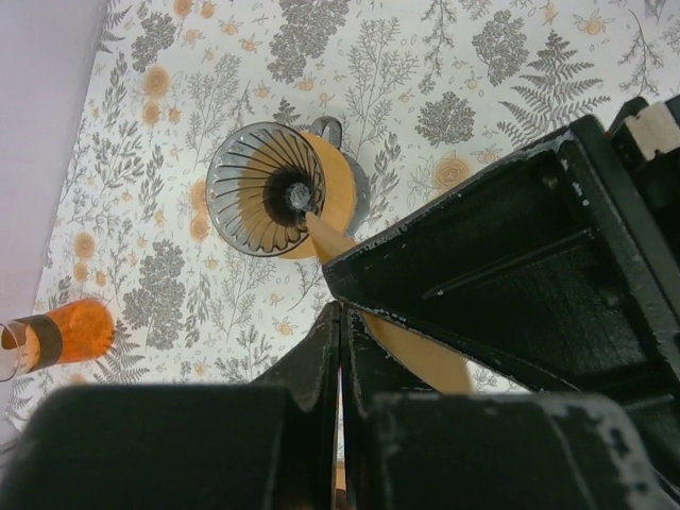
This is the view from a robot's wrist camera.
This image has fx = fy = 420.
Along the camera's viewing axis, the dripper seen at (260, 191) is 398 mm out.
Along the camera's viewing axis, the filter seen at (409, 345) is 146 mm out.
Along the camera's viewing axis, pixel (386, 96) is 468 mm out.
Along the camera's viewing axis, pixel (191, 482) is 29 mm out.
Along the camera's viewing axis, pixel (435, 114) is 454 mm out.
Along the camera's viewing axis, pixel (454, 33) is 443 mm out.
